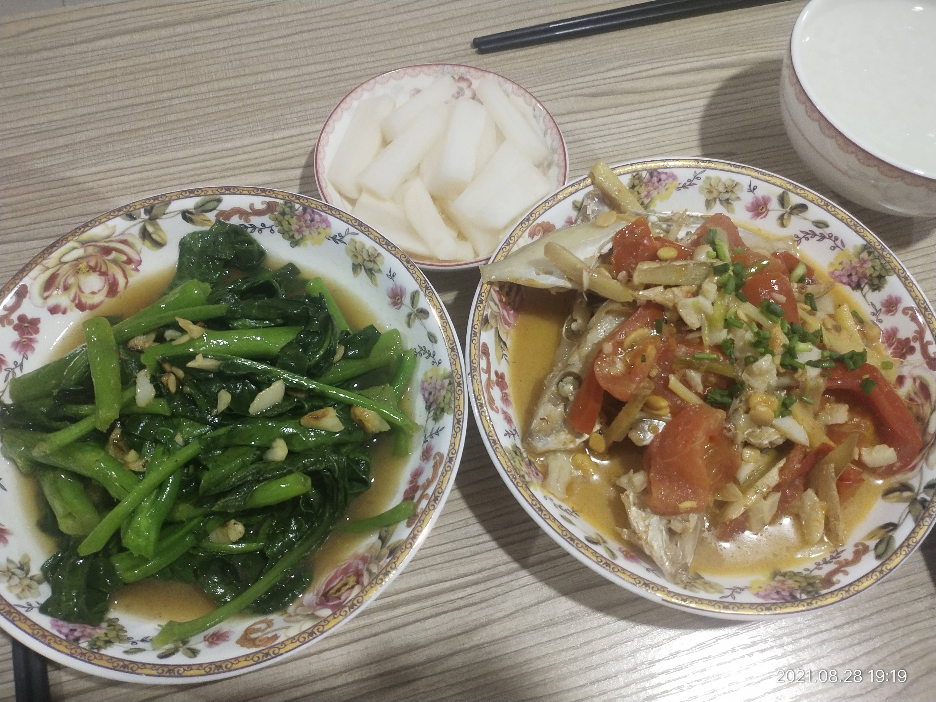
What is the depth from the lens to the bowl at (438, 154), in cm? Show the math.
Edge pixels: (314, 165), (567, 165)
Real size parallel to the image plane ≈ 11.6 cm
Apparent size = 567 - 314 = 253 px
Focal length ≈ 810 px
Distance from the camera = focal length * real size / apparent size = 810 * 11.6 / 253 = 37.1 cm
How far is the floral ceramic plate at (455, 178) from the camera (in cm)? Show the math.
Edge pixels: (314, 162), (566, 162)
Real size parallel to the image plane ≈ 11.6 cm
Apparent size = 566 - 314 = 252 px
Distance from the camera = focal length * real size / apparent size = 810 * 11.6 / 252 = 37.3 cm
